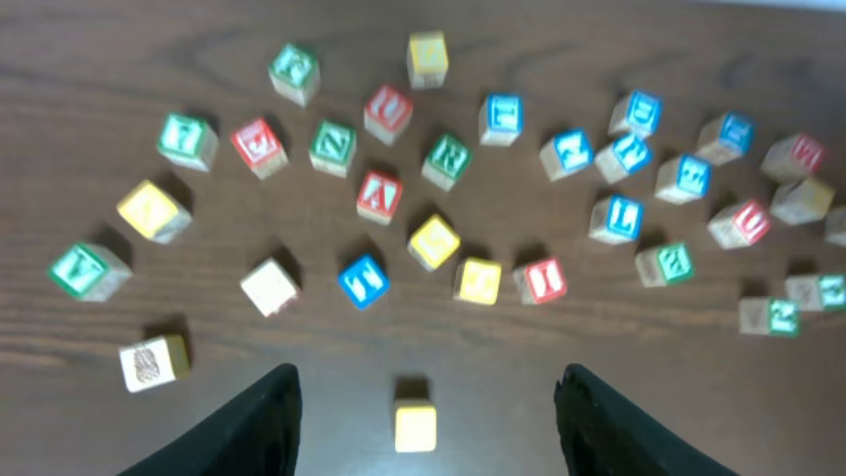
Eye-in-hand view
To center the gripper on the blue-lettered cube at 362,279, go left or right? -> Should be left.
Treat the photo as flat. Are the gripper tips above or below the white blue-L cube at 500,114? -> The gripper tips appear below the white blue-L cube at 500,114 in the photo.
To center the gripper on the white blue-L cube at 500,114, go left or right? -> Should be right.
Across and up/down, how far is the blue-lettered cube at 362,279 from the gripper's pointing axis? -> Move 4.8 cm left and 10.0 cm down.
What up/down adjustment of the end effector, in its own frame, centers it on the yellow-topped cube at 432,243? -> It's 8.1 cm down in the gripper's frame.
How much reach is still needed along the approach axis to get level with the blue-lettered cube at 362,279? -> Looks like 21.1 cm.
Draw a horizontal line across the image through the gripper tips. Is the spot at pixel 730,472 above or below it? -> In the image, the spot at pixel 730,472 is below the gripper tips.
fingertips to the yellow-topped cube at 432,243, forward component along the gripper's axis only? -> 23.4 cm forward.
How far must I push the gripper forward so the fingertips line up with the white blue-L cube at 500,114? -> Estimated 30.5 cm.
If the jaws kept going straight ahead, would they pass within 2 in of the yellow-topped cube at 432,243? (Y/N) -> N
